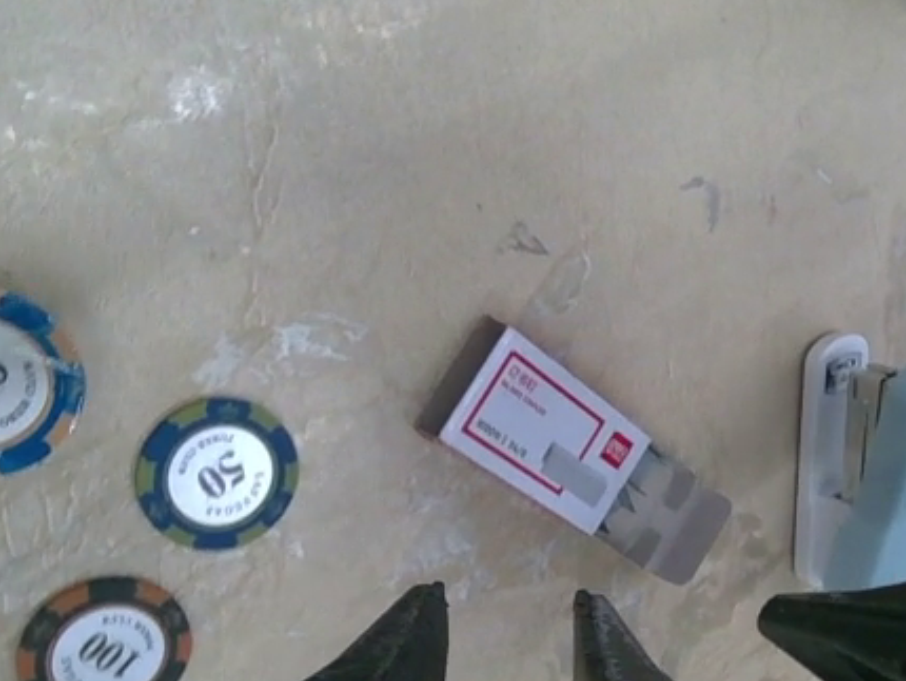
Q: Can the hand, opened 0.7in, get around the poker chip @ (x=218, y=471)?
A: No
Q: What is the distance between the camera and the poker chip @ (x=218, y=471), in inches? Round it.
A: The poker chip @ (x=218, y=471) sits about 9in away.
